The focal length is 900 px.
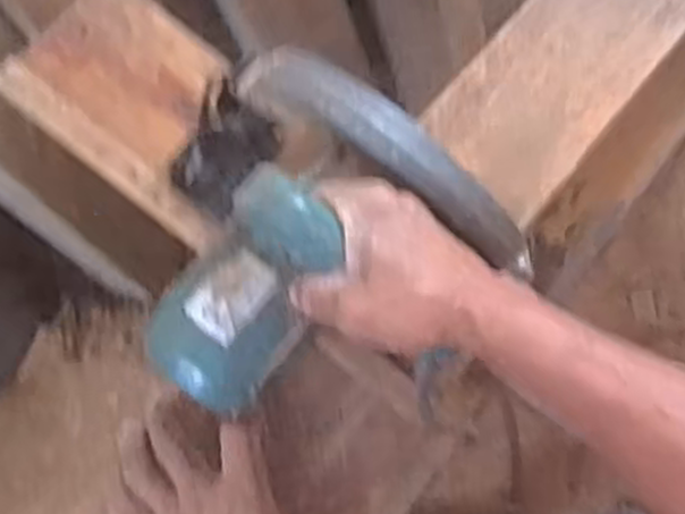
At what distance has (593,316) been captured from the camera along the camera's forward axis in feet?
4.242

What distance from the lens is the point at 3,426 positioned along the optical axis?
3.910 ft

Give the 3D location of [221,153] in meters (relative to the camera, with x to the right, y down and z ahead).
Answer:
(-0.076, -0.072, 0.681)

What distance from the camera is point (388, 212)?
502 mm

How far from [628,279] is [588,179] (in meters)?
0.596

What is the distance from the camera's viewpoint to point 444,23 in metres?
1.043

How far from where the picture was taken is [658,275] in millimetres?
1316

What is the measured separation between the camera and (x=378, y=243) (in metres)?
0.488

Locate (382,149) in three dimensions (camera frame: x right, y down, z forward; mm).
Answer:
(28, -62, 533)

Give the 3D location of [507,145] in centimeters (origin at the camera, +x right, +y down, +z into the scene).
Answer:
(12.9, -8.5, 68.3)

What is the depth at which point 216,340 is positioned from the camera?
22.83 inches

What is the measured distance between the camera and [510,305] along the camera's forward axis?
1.521 ft

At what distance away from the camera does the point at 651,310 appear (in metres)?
1.313

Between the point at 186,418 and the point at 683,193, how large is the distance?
3.057 ft
